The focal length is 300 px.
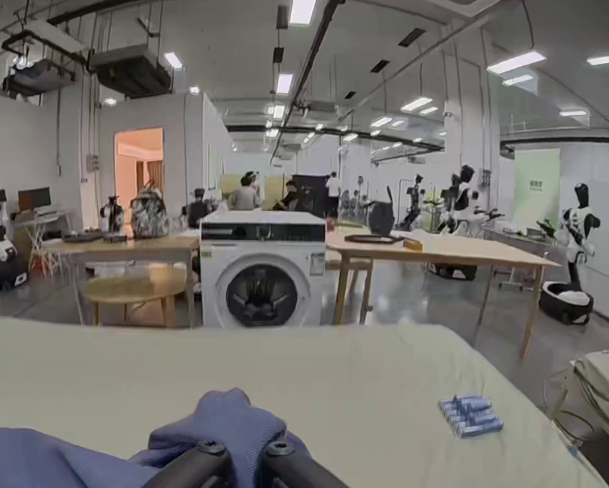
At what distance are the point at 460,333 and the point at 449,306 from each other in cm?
68.6

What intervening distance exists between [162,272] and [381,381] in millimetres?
1721

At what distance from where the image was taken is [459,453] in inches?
17.53

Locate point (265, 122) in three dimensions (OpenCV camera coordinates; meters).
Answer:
(-1.010, -3.546, 8.380)

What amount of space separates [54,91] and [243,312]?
6608 mm

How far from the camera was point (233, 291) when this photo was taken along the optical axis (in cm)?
144.7

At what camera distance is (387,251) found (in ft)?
4.937

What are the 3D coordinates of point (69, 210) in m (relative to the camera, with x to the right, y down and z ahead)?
(-4.653, -0.895, 4.839)

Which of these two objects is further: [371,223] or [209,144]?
[209,144]

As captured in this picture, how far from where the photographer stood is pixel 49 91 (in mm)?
4284

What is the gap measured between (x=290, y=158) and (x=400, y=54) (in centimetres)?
458.7

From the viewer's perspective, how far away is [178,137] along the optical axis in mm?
5804

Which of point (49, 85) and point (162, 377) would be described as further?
point (49, 85)

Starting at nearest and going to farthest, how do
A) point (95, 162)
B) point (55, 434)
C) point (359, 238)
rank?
point (55, 434) → point (359, 238) → point (95, 162)

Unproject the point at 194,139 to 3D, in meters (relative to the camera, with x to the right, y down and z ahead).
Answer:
(-2.202, -2.272, 5.895)

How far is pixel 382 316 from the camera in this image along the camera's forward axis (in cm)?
266.0

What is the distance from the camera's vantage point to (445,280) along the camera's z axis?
13.432ft

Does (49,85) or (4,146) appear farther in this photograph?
(49,85)

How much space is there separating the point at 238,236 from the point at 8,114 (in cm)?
574.0

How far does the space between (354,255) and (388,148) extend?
7648 millimetres

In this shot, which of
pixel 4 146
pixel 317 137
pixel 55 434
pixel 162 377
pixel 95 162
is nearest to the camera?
pixel 55 434

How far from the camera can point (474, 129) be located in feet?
19.140

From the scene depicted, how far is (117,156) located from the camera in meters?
5.642
